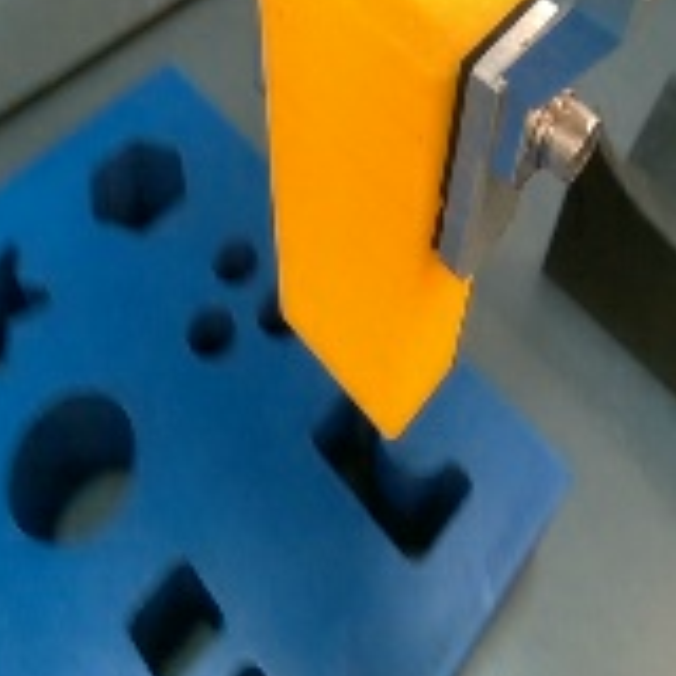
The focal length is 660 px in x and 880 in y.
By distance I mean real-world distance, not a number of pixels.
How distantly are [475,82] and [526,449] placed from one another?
5.70 inches

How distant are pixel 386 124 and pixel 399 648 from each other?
129 millimetres

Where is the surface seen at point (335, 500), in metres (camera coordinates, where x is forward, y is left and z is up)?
(0.222, 0.001, -0.040)

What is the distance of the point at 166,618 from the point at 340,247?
12.8cm

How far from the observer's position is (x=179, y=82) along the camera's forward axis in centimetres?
31.1

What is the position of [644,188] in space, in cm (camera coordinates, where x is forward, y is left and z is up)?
(34.5, -16.1, 5.9)

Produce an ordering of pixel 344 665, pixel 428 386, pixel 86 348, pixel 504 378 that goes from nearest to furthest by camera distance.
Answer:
1. pixel 428 386
2. pixel 344 665
3. pixel 86 348
4. pixel 504 378

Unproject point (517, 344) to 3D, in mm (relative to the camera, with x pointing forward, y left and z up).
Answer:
(310, -84, -2)

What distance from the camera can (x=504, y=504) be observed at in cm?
22.3

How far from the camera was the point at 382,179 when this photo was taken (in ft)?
0.424

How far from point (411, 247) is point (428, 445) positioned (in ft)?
0.354

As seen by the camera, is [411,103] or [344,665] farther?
[344,665]

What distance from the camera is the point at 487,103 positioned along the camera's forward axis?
0.347 ft

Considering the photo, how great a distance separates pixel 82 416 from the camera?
24.7 cm

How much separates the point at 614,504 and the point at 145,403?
190 mm

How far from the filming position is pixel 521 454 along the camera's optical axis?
23.1 centimetres

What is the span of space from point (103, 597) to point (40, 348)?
0.079 metres

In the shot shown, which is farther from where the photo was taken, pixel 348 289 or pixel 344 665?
pixel 344 665

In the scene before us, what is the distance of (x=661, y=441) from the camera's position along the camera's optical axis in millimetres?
290

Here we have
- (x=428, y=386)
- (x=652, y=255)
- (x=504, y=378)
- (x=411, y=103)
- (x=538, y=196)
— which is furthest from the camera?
(x=538, y=196)

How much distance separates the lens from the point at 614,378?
0.994 feet

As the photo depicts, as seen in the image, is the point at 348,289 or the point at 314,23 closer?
the point at 314,23

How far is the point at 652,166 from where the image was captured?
343 mm
